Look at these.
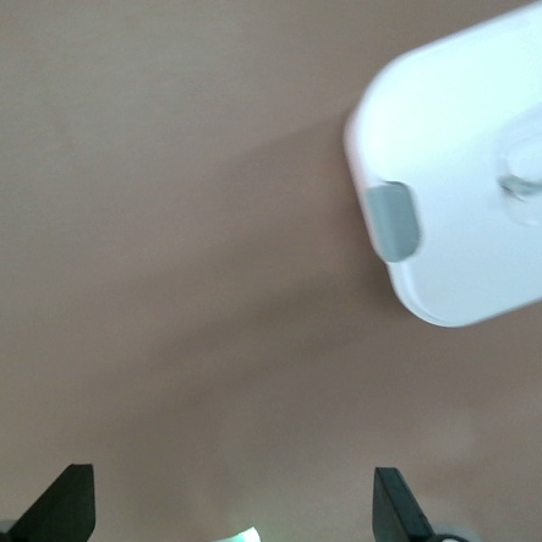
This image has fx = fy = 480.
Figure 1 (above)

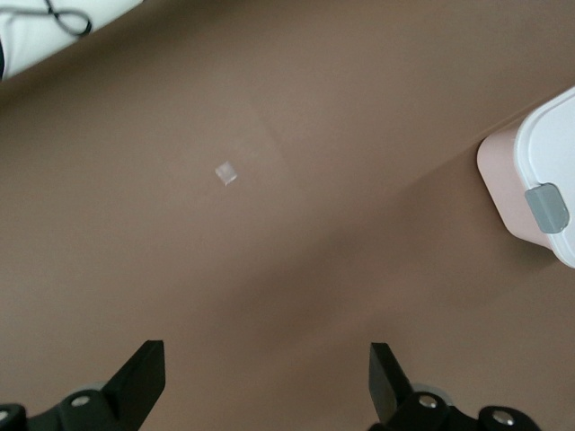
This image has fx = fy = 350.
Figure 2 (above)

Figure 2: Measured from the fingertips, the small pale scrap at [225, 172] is 423 mm away.
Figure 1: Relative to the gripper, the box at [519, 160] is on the right.
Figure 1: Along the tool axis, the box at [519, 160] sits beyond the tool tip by 240 mm.
